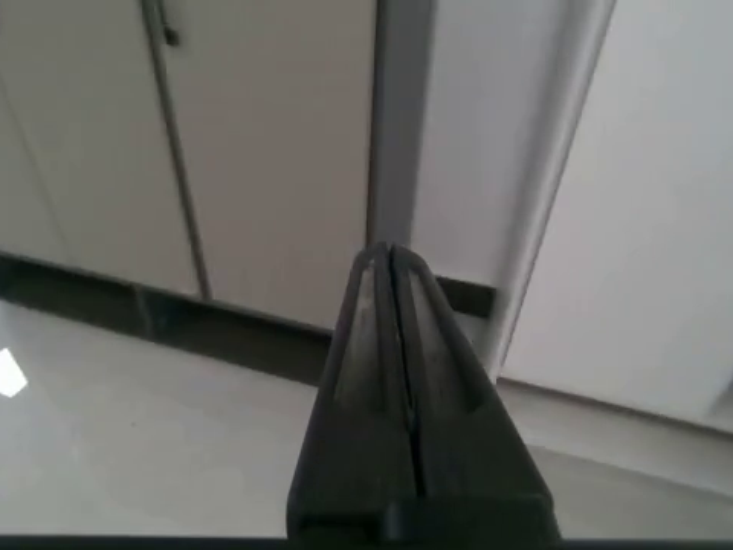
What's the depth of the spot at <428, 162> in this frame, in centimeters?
Maybe 80.1 centimeters.

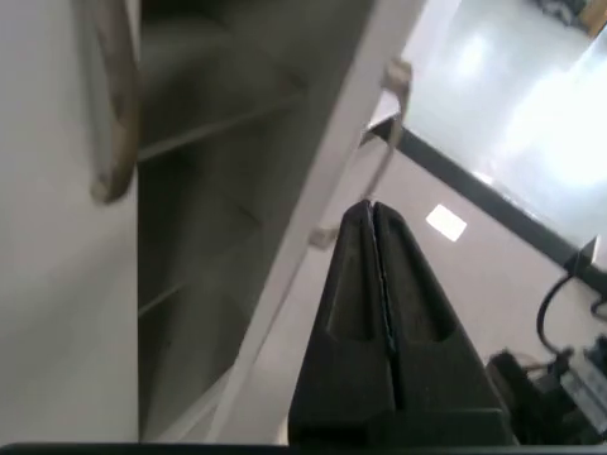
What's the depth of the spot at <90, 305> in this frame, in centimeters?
Maybe 21.6 centimeters.

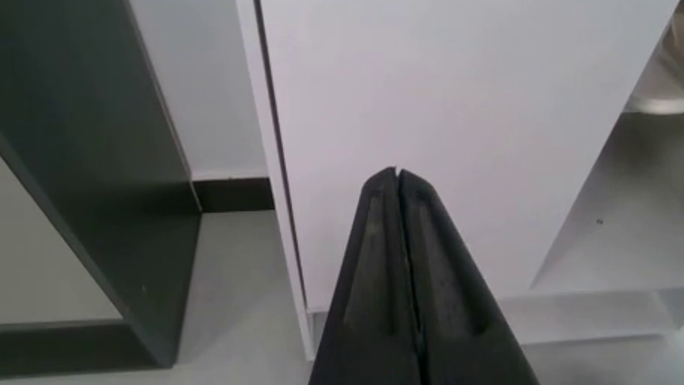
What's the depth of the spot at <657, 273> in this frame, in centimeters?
Maybe 55.4 centimeters.

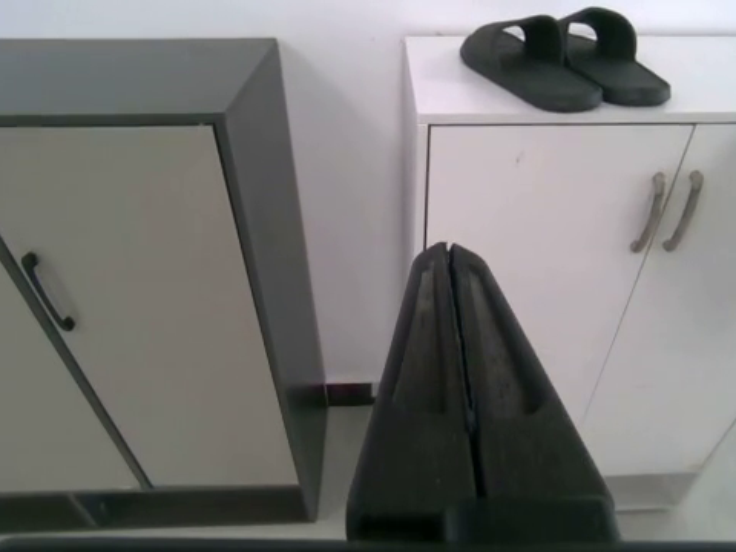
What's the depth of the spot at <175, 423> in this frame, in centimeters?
Maybe 69.2 centimeters.

